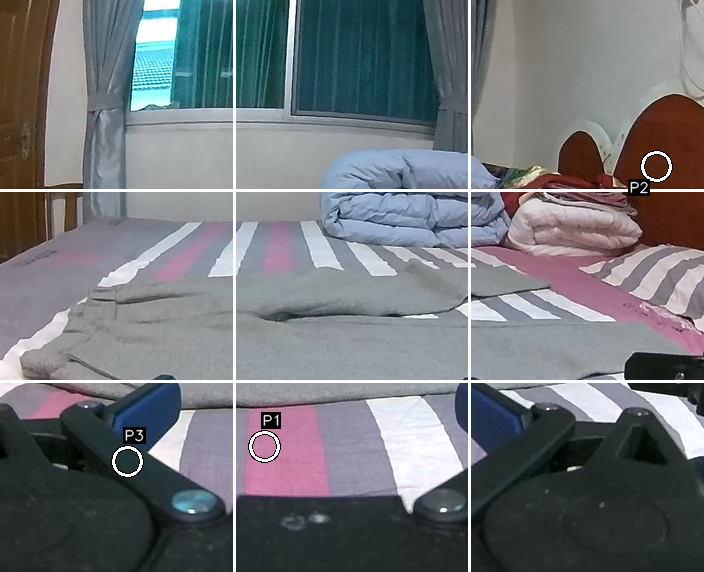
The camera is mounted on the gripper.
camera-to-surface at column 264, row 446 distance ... 27 centimetres
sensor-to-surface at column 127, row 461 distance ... 7 centimetres
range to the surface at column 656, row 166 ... 112 centimetres
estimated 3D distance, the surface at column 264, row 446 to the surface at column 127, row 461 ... 22 centimetres
